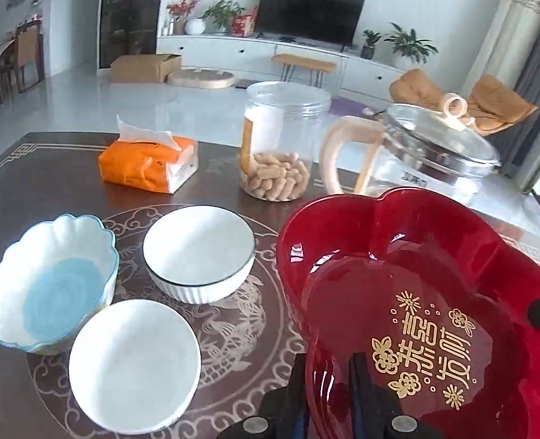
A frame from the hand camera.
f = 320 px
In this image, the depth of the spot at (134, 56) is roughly 250.1 centimeters.
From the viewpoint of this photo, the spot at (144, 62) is 244.0 centimeters away.
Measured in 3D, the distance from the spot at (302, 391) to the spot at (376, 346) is 6.2 centimeters.
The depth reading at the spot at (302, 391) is 8.8 centimeters.
